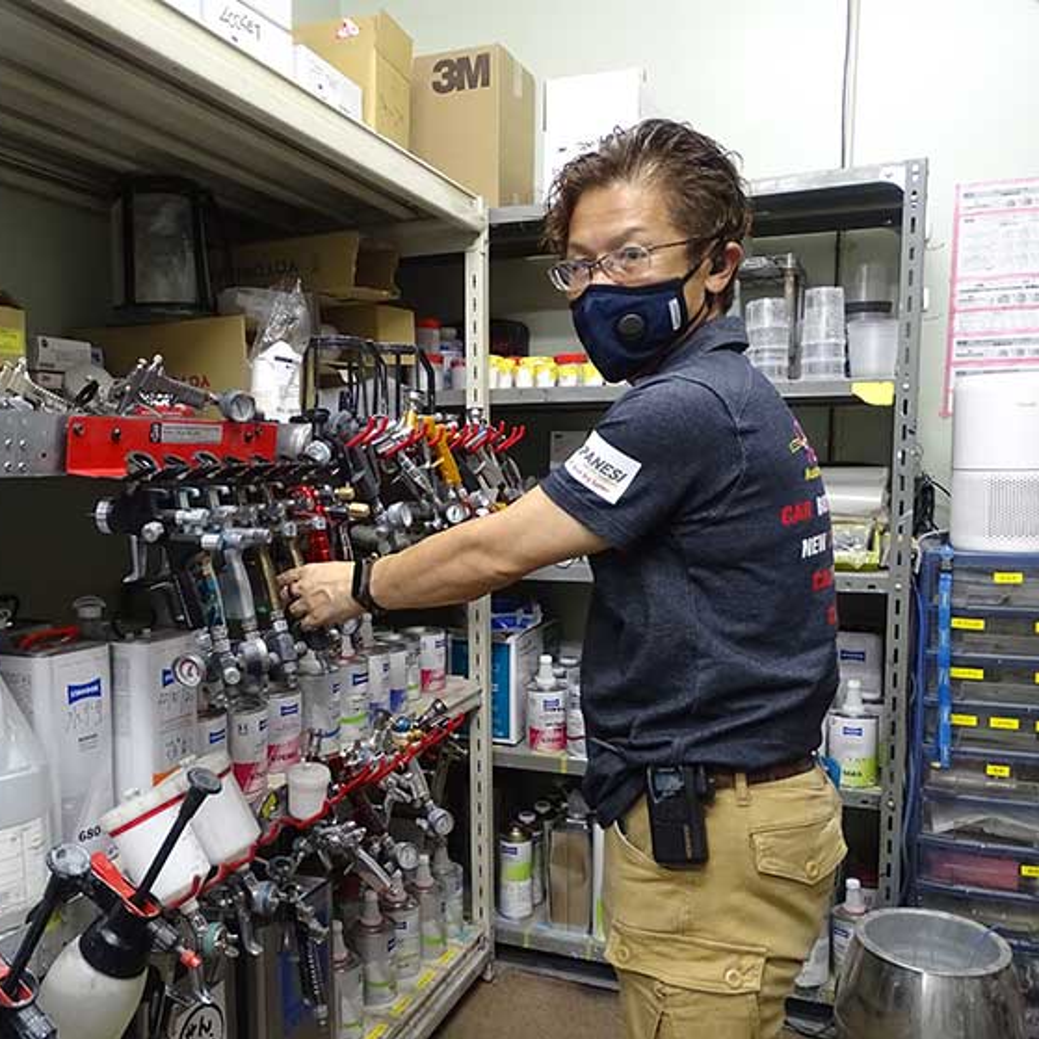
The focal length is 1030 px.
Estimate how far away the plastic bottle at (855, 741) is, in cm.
224.6
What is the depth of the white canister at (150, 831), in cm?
119.0
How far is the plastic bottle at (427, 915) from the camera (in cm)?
233.4
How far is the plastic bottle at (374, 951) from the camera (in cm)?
210.2
